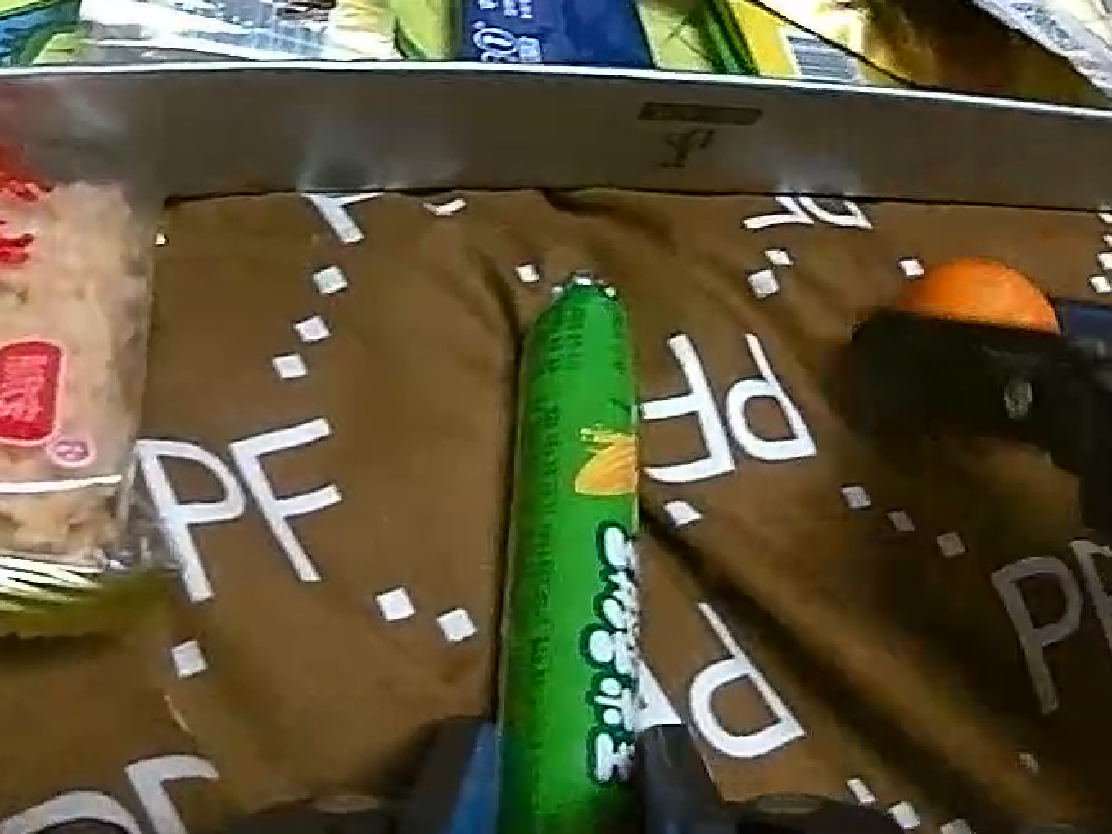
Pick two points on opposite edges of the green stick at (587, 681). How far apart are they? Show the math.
True size: about 1.8 cm
Edges: (502, 676), (638, 684)
Size in the image = sqrt((638 - 502)^2 + (684 - 676)^2) = 136 px
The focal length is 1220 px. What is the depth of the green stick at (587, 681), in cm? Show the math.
Depth = focal length * true size / size in the image = 1220 * 1.8 / 136 = 16.1 cm
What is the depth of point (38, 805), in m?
0.12
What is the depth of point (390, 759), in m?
0.15
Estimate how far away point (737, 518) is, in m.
0.19
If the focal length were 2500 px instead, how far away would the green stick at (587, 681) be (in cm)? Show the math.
Depth = focal length * true size / size in the image = 2500 * 1.8 / 136 = 33.1 cm
